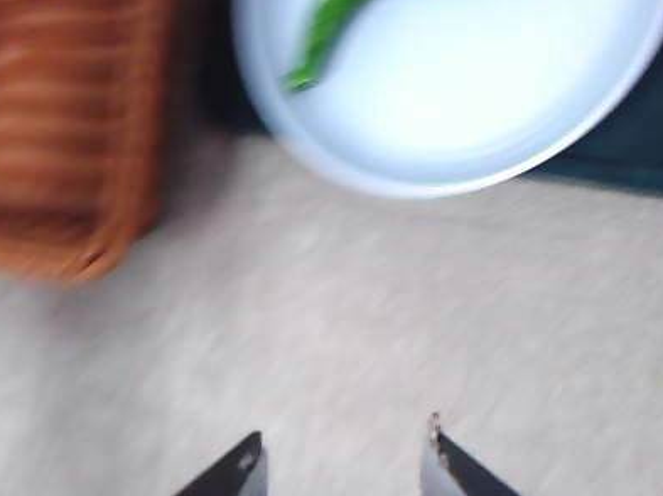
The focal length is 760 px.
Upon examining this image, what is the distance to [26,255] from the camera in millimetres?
389

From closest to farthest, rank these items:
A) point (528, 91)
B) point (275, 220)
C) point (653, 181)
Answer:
point (653, 181)
point (528, 91)
point (275, 220)

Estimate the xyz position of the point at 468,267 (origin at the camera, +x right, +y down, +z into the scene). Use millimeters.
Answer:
(64, 9, 354)

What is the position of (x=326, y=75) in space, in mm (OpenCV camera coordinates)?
(-2, -86, 385)

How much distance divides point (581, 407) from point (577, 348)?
26mm

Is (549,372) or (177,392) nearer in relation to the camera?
(549,372)

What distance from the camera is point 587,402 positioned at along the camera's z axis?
323 millimetres

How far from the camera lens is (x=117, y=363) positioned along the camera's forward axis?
1.427 ft

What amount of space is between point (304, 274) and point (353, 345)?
4.6 centimetres

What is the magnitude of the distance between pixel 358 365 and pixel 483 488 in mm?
268

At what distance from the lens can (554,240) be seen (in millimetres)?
338

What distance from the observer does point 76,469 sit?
1.439ft

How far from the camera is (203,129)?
16.77 inches

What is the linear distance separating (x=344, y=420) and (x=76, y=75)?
255mm

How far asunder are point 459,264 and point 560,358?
2.49 inches

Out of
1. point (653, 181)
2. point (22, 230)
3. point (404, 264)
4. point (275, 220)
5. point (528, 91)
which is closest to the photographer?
point (653, 181)

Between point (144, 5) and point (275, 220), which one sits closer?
point (144, 5)

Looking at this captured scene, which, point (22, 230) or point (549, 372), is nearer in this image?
point (549, 372)

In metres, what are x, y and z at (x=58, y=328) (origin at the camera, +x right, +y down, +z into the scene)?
(-0.163, 0.048, 0.456)

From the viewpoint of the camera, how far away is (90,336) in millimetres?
445

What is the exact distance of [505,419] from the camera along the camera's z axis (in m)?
0.337

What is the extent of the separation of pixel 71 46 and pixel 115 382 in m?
0.197

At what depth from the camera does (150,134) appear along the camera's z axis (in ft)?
1.262
